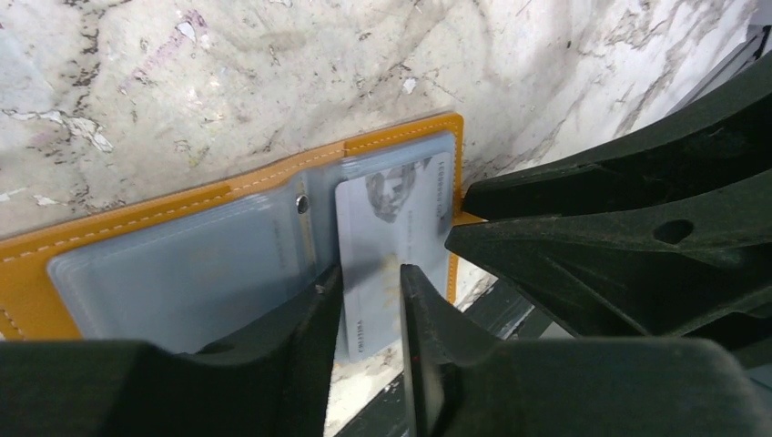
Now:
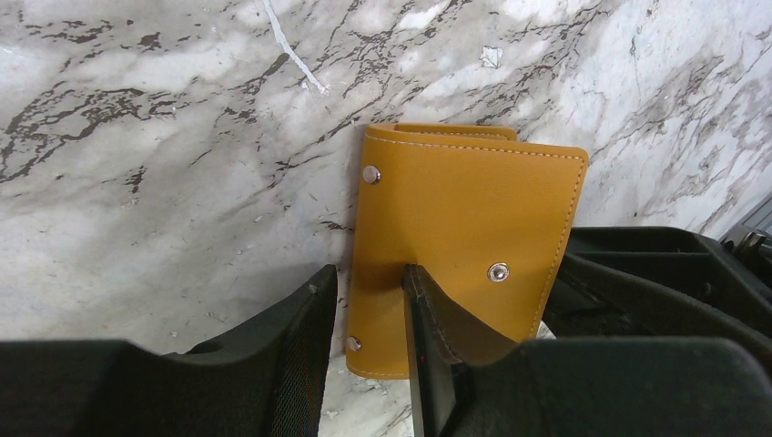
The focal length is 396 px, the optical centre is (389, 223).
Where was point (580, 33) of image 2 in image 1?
out of view
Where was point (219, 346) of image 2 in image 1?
on the gripper
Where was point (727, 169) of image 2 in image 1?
[667, 24]
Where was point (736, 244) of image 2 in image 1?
moved
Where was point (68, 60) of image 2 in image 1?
out of view
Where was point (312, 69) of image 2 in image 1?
out of view
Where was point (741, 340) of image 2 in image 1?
moved
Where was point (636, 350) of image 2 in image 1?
on the gripper
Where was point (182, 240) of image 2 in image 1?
out of view
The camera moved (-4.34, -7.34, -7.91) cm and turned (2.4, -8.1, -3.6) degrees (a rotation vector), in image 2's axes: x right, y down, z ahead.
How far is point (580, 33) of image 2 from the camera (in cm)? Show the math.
In image 1: out of view, so can't triangulate
Estimated depth ~ 17.6 cm
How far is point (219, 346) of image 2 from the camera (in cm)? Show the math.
In image 1: it moves with the camera, so can't triangulate
Estimated depth ~ 7.4 cm
